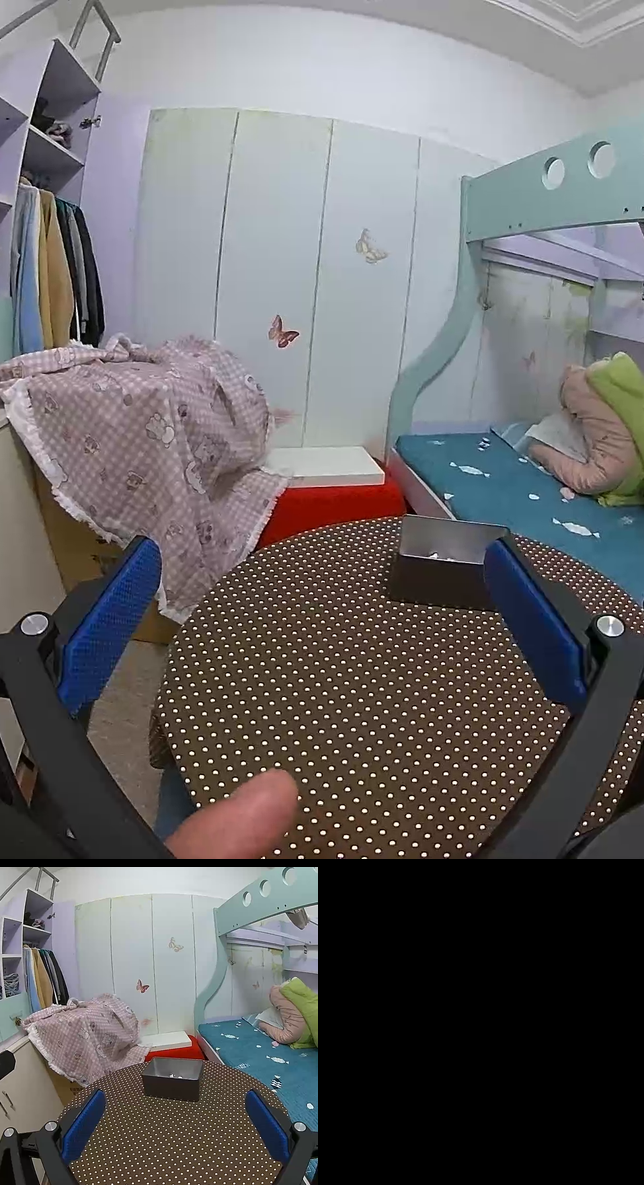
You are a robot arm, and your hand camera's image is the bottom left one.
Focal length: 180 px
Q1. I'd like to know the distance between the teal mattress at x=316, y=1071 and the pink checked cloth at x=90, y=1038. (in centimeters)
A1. I get 139.6 centimeters.

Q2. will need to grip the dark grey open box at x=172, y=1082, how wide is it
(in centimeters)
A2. Something like 14.0 centimeters.

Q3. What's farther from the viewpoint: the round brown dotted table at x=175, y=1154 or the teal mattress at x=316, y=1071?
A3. That's the teal mattress.

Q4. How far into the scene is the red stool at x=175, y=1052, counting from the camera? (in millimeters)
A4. Somewhere near 1477 millimeters.

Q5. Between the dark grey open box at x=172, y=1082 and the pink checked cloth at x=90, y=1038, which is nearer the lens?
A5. It looks like the dark grey open box is nearer.

